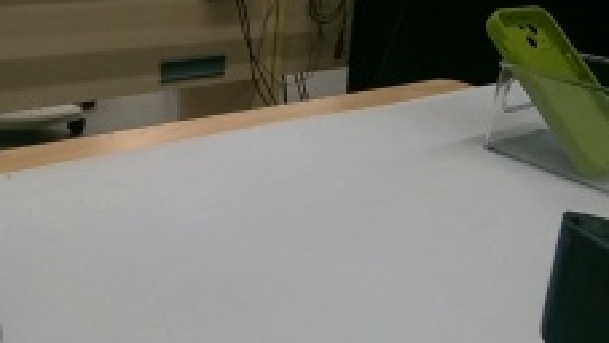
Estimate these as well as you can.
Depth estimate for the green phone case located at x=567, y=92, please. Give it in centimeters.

46.0 cm

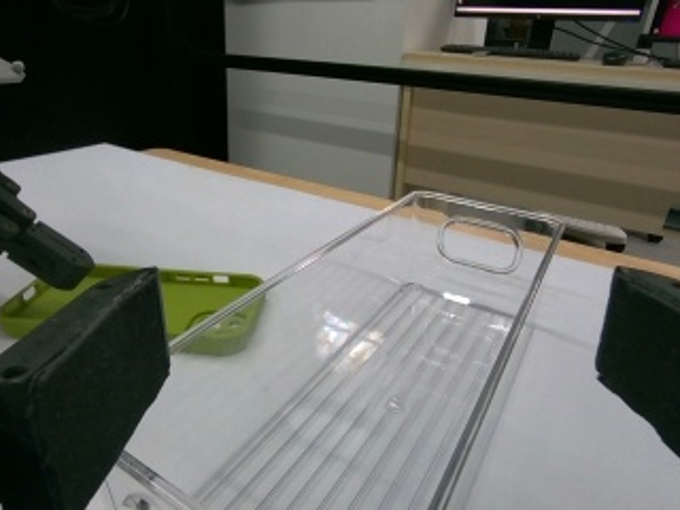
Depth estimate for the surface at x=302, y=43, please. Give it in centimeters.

153.5 cm

